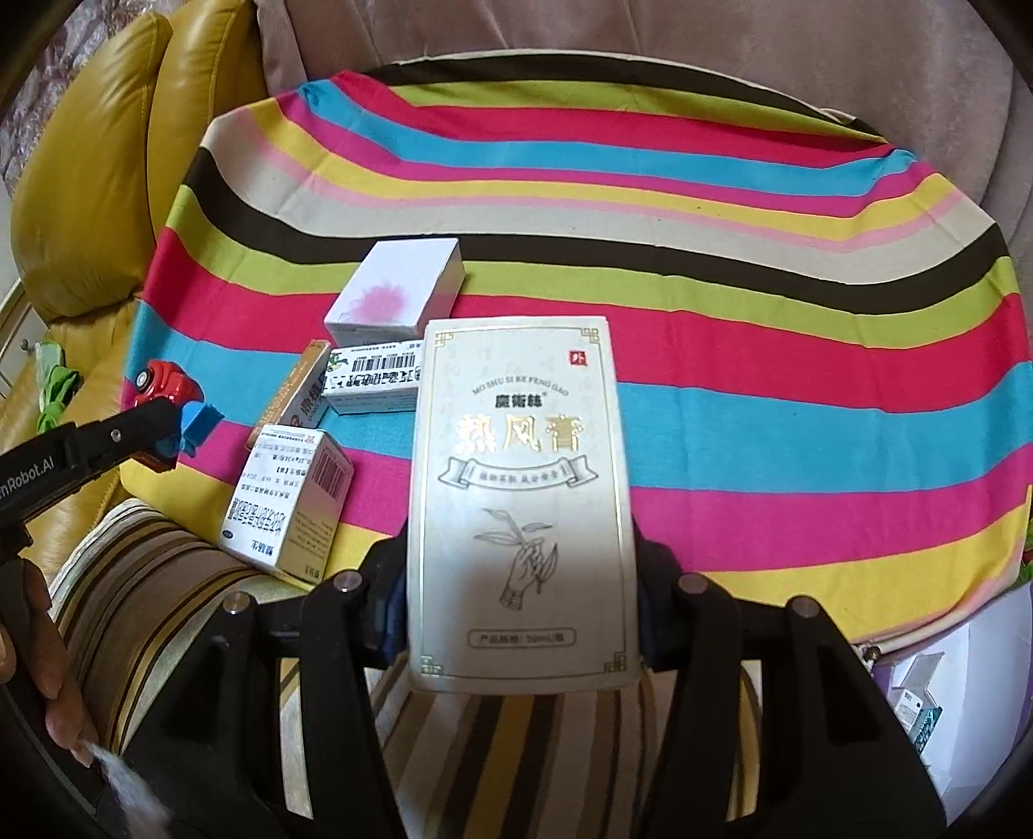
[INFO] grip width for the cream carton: 5.0 centimetres.
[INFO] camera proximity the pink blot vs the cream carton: The cream carton.
